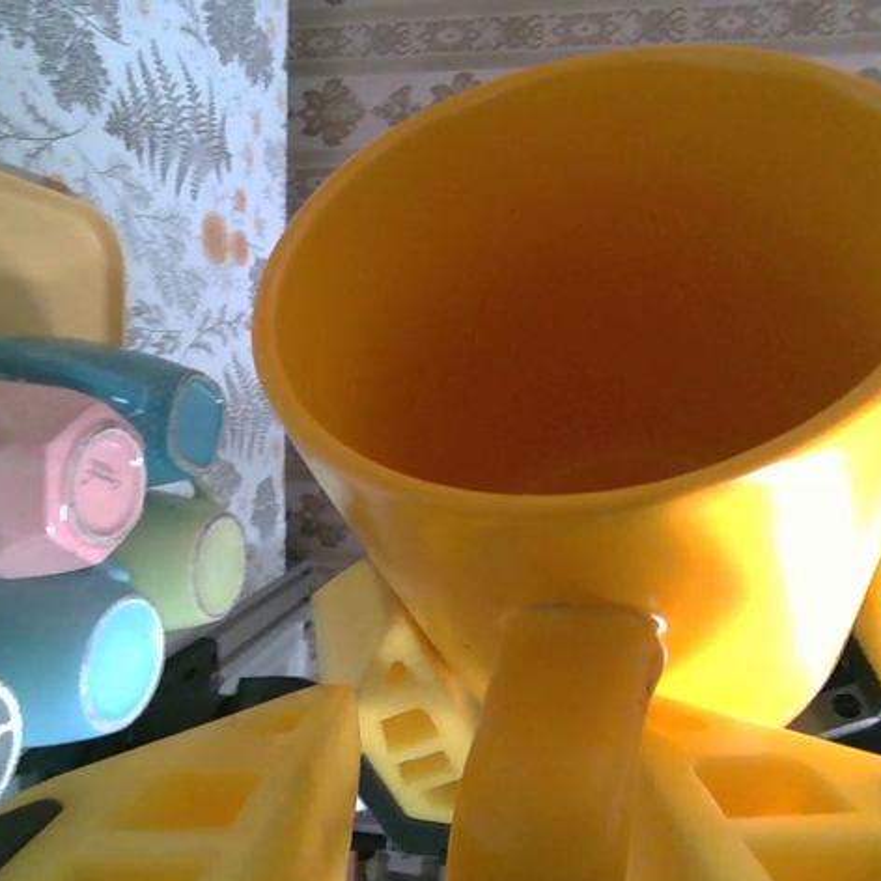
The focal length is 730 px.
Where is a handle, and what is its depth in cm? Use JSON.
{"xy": [540, 825], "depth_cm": 6.1}
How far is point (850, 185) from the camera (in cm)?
9.0
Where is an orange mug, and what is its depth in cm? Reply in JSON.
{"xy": [605, 331], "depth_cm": 13.1}
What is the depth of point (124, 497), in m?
0.29
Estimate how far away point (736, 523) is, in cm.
6.4
